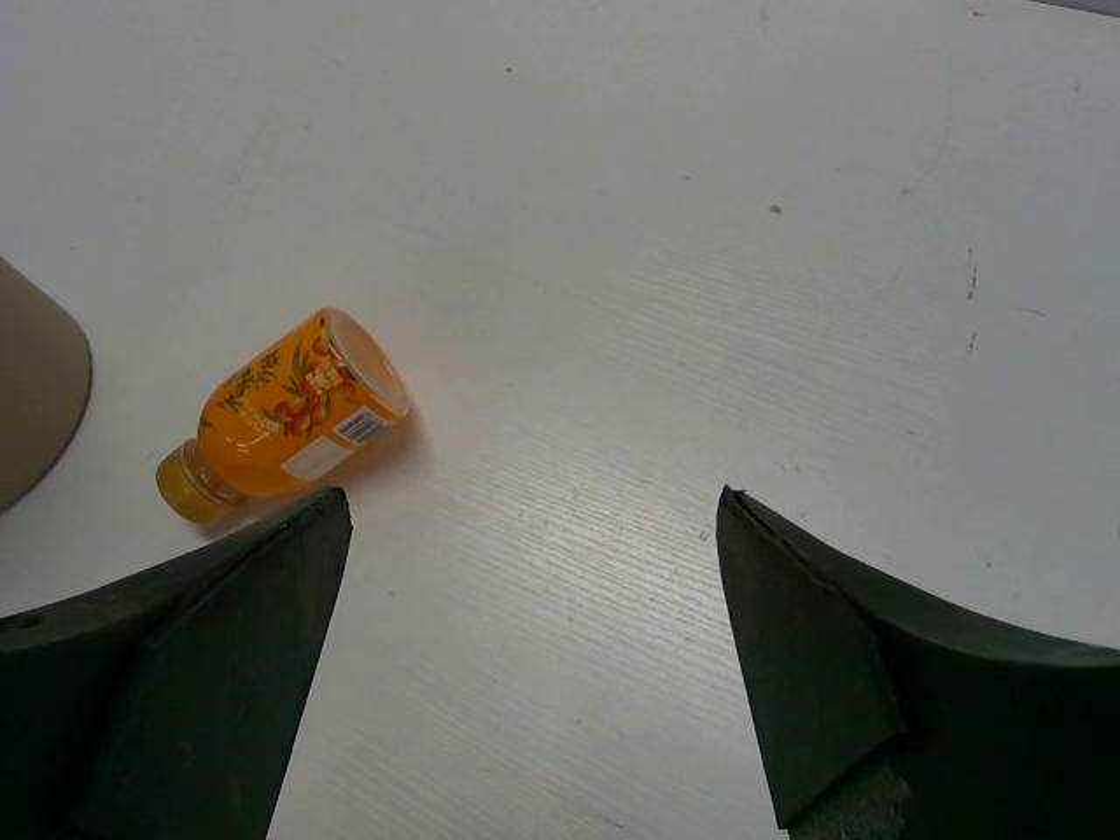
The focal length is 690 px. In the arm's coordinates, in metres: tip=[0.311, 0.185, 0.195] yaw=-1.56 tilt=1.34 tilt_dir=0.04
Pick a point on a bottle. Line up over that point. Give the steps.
Bottle: at (289, 420)
Going straight down, the gripper lands at: (591, 641)
Gap right in the picture ≈ -0.128 m
Gap up in the picture ≈ 0.085 m
Picture right, in the arm's axes = (cos(yaw), sin(yaw)) = (cos(-1.56), sin(-1.56)) = (0.011, -1.000)
Picture up, in the arm's axes = (-sin(yaw), cos(yaw)) = (1.000, 0.011)
Move = gap right × picture right + gap up × picture up = -0.128 × (0.011, -1.000) + 0.085 × (1.000, 0.011) = (0.084, 0.129) m
Goal = tip + move = (0.311, 0.185) + (0.084, 0.129) = (0.395, 0.314) m
Distance to move = √(0.084² + 0.129²) = 0.154 m
Lined up before the move (within 0.02 m)? 0.154 ≥ 0.02, so no
